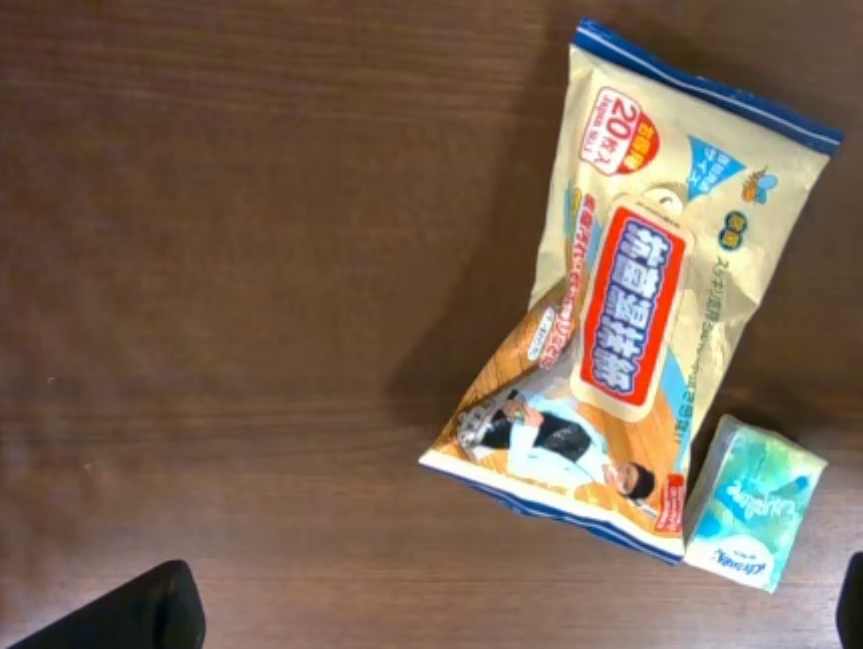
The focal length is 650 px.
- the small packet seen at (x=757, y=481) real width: 54 millimetres
